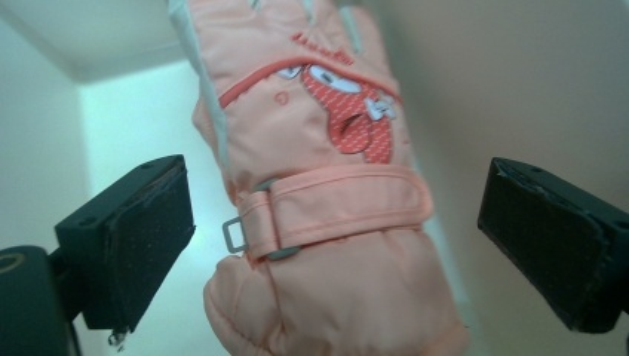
distance from camera to the pink padded glove at (327,245): 0.102 meters
distance from camera to the spot at pixel (100,116): 0.213 meters
distance from camera to the spot at pixel (312,245): 0.102 meters
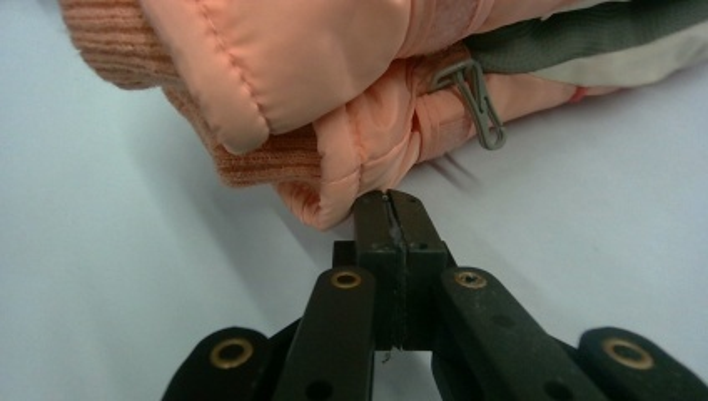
distance from camera to the grey clip at (476,101): 0.099 meters
distance from camera to the spot at pixel (683,167): 0.119 meters
distance from camera to the spot at pixel (27,116): 0.175 meters
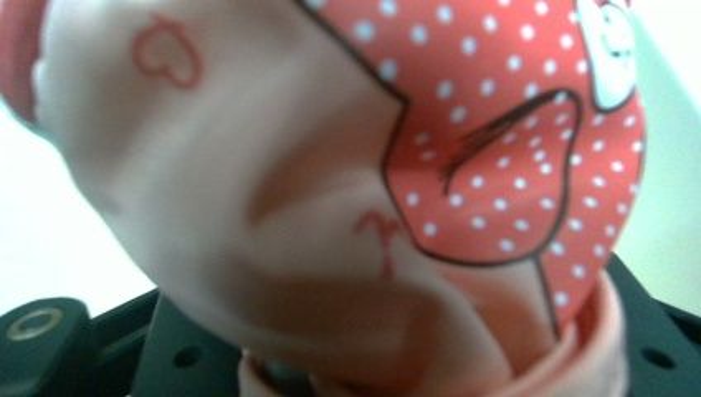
distance from camera to the spot at pixel (668,179): 0.230 meters
distance from camera to the spot at pixel (683,167): 0.233 meters
distance from camera to the spot at pixel (642,210): 0.223 meters
